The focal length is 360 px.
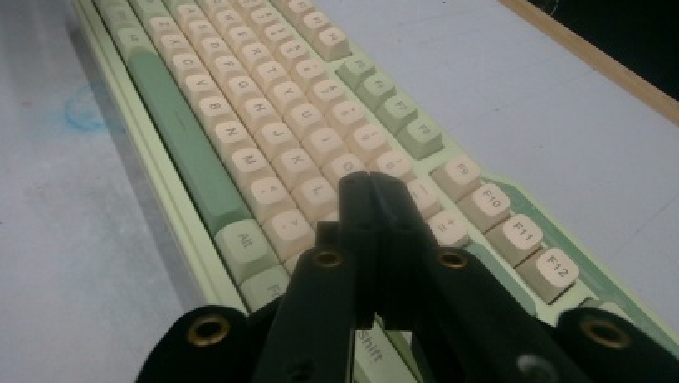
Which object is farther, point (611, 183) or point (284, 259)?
point (611, 183)

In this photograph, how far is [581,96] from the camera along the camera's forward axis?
1.002 ft

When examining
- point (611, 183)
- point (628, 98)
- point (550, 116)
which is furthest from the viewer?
point (628, 98)

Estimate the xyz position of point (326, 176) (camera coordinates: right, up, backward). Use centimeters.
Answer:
(-0.6, 0.7, -16.8)

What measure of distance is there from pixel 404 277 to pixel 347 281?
18 millimetres

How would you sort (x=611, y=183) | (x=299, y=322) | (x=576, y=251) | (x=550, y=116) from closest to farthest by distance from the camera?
(x=299, y=322) → (x=576, y=251) → (x=611, y=183) → (x=550, y=116)

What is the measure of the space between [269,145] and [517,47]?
0.937ft

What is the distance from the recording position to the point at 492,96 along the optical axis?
11.05 inches

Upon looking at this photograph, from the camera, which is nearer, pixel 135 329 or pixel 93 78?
pixel 135 329

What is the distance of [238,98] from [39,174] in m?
0.10

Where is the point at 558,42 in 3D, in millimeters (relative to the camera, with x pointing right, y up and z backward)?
(239, 163, -391)

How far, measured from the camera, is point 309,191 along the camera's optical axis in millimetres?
156

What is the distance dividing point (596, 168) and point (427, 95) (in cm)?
12.9

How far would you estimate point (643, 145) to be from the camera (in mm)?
280

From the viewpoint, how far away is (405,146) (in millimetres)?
183

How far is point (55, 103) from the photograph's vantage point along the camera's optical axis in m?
0.20

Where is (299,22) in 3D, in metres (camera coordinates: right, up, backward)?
(-0.025, 0.107, -0.228)

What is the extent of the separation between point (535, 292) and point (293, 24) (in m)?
0.20

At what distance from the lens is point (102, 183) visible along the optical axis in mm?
173

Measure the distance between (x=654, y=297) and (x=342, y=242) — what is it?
211 mm

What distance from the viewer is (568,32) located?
423mm

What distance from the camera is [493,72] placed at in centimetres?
30.3

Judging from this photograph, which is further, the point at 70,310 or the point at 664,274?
the point at 664,274
